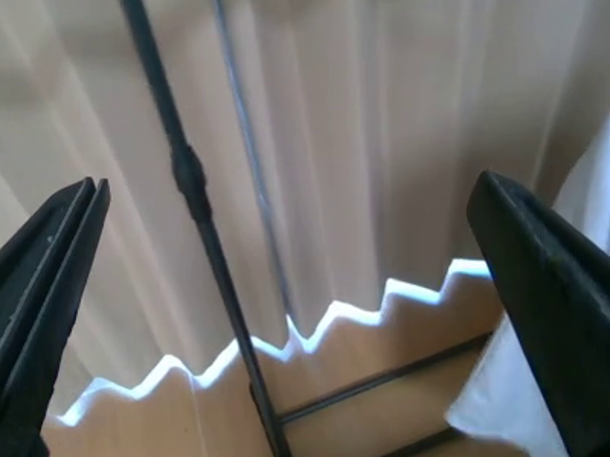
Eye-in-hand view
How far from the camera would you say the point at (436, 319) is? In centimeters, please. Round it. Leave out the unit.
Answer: 122
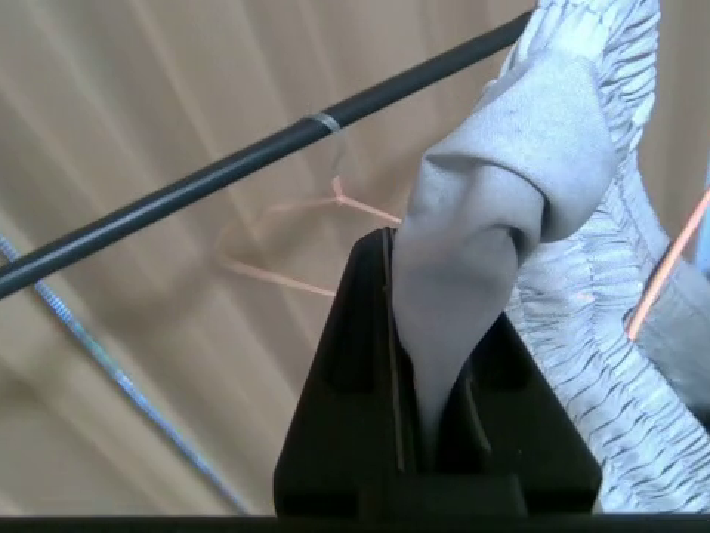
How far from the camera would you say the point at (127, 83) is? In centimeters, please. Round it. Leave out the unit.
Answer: 48
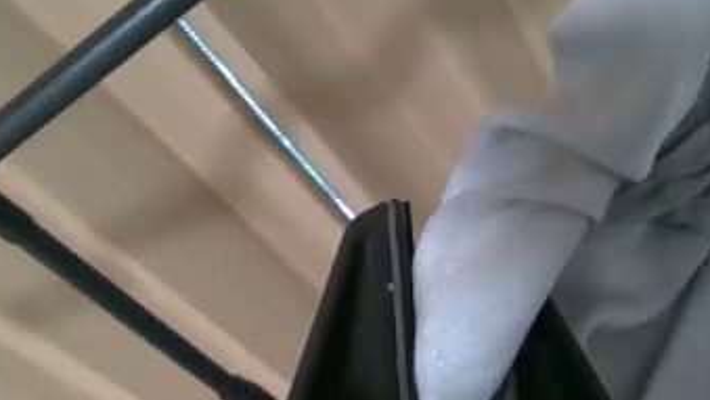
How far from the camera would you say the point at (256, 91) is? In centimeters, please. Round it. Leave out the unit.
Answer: 59
